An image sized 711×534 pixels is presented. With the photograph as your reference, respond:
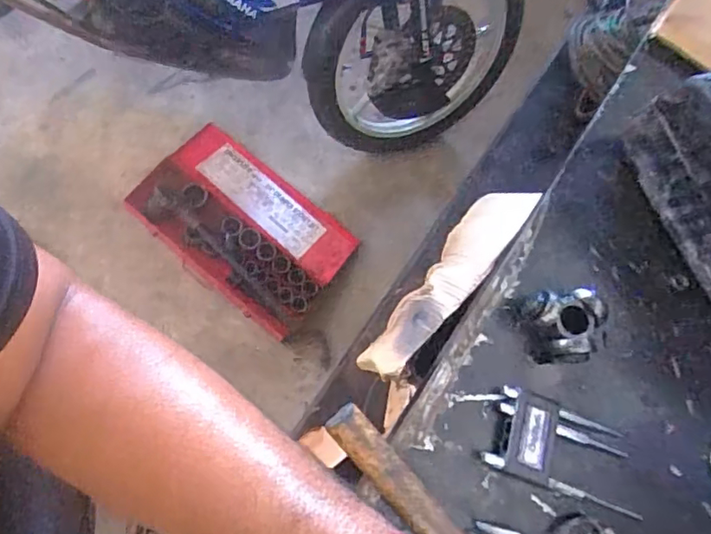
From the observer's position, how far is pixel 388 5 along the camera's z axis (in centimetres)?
120.6

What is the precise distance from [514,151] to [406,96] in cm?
30.9

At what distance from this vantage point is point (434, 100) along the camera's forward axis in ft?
5.06

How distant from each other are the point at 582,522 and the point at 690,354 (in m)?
0.19

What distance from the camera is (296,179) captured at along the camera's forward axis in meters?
1.53

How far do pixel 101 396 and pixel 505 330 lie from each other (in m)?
0.40

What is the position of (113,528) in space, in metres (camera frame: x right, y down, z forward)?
(-0.545, 0.581, 1.175)

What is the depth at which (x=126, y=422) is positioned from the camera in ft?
0.81

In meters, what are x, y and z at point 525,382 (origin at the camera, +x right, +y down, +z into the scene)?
(0.145, 0.102, 0.548)

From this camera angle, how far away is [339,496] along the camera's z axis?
0.26 metres

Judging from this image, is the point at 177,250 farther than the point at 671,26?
Yes

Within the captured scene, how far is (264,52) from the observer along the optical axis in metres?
1.24

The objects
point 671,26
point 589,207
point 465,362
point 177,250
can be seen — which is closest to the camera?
point 465,362

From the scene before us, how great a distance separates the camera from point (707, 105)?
56.9cm

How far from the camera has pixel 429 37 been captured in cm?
139.3

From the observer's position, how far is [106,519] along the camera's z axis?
1.17 m

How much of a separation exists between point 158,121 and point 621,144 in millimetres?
1213

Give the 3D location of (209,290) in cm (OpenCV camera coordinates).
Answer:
(-35.9, 5.6, 128.0)

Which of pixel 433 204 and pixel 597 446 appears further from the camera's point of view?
pixel 433 204

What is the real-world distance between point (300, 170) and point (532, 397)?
1.11 m

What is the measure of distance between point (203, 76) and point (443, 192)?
0.76m

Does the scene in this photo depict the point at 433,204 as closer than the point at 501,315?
No

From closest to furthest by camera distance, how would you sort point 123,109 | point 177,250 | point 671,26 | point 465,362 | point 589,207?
point 465,362, point 589,207, point 671,26, point 177,250, point 123,109
